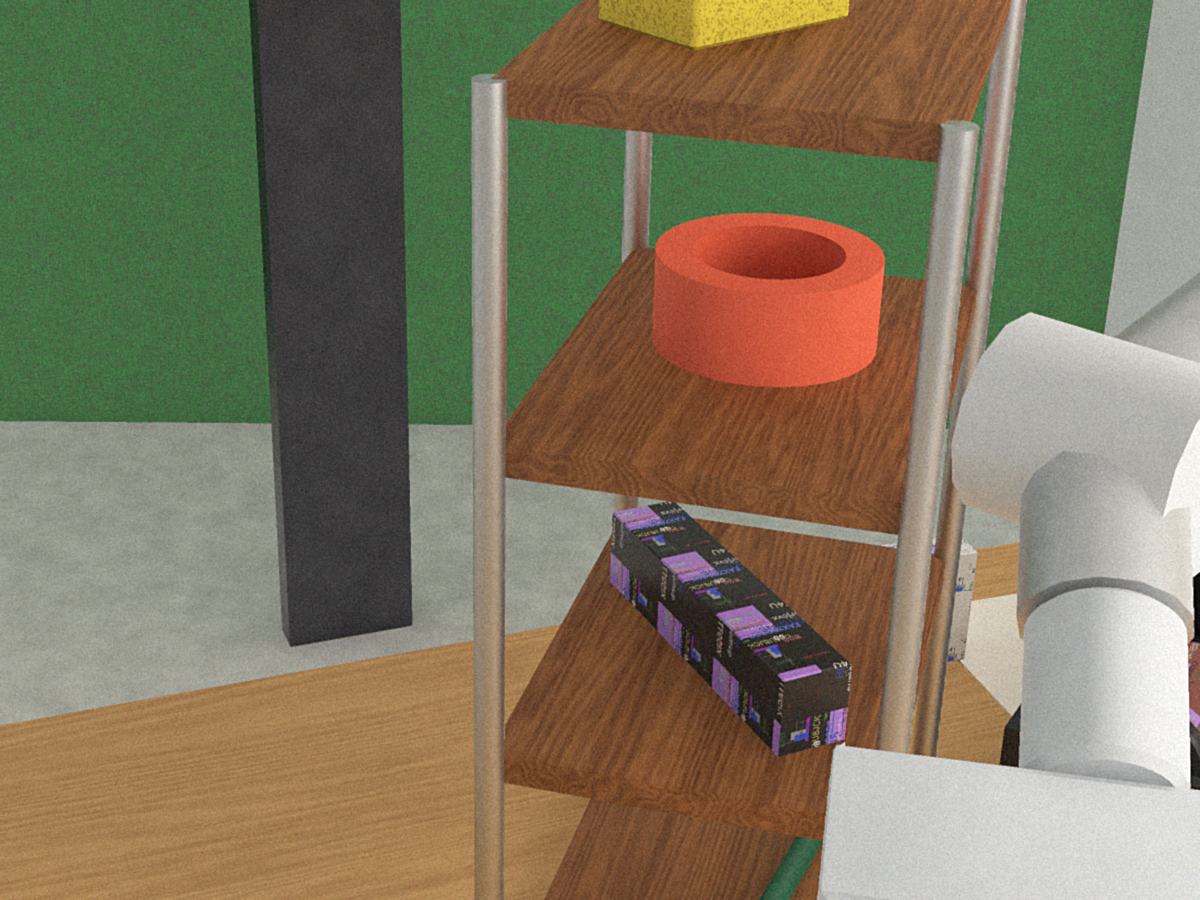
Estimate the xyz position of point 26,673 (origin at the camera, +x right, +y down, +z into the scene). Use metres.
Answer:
(-0.855, 0.333, 2.978)

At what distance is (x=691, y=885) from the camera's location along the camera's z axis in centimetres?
115.1

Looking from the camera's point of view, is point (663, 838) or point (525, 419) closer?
point (525, 419)

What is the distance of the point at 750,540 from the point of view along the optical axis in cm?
117.4

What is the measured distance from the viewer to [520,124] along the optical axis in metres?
3.527

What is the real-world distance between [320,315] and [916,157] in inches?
83.32

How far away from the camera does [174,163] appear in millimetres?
3537

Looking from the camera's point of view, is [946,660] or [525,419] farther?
[946,660]

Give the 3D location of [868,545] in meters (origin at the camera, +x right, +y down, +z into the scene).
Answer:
(0.158, 0.056, 1.172)

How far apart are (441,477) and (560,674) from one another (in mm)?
2562

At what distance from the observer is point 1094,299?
3712 mm

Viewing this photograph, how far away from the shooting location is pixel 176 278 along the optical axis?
11.920 feet

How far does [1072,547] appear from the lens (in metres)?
0.595

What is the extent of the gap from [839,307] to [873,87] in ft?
0.494

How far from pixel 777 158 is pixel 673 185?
0.192 meters

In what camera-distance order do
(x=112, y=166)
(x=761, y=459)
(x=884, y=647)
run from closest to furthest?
(x=761, y=459) < (x=884, y=647) < (x=112, y=166)

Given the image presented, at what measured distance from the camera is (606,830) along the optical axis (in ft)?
3.920
